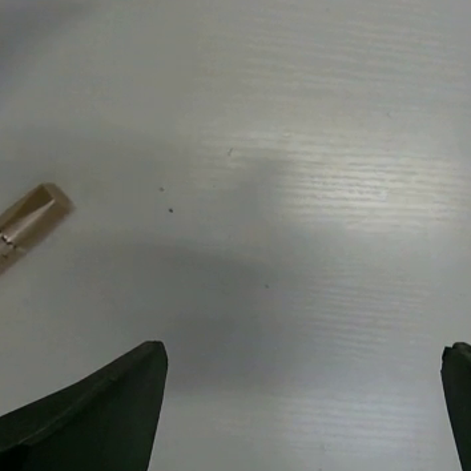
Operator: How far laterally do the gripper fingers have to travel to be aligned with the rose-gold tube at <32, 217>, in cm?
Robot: Close to 13.6 cm to the left.
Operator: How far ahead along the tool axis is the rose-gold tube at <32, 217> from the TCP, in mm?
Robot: The rose-gold tube at <32, 217>: 111 mm.
